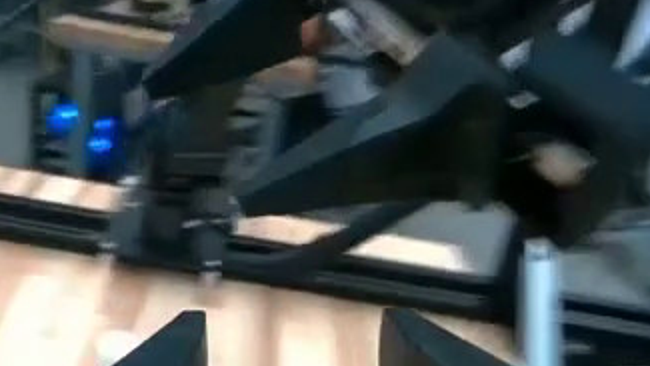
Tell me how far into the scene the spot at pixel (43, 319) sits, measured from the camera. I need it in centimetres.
The z-distance from the camera to the spot at pixel (43, 319) is 55.0 cm.
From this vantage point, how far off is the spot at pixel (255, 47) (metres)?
The distance from the camera to the spot at pixel (255, 47) is 0.254 m.
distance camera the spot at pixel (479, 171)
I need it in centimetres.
The spot at pixel (479, 171) has a depth from the camera of 20.3 cm.
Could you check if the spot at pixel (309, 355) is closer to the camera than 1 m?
Yep
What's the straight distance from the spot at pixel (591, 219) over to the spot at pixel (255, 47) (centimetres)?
The segment joining the spot at pixel (591, 219) and the spot at pixel (255, 47) has a length of 13.4 cm.
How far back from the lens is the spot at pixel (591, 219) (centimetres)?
Along the camera's viewing axis, the spot at pixel (591, 219) is 20.1 cm out.
